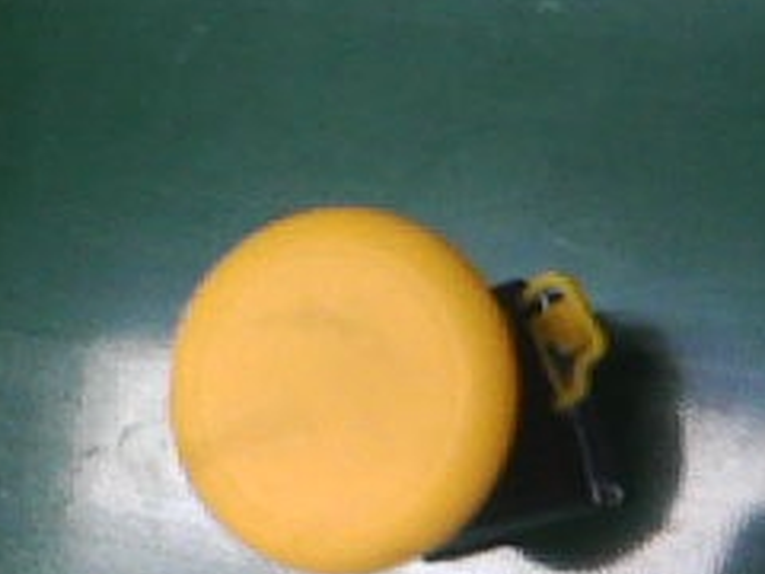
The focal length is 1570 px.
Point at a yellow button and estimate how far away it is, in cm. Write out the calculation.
Pixel: (342, 406)
Edge pixels: (345, 208), (345, 572)
Apparent size = 572 - 208 = 364 px
Actual size ≈ 3.7 cm
Depth = focal length * actual size / apparent size = 1570 * 3.7 / 364 = 16.0 cm
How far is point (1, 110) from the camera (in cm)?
25.8
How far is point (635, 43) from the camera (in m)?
0.229
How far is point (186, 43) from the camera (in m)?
0.250
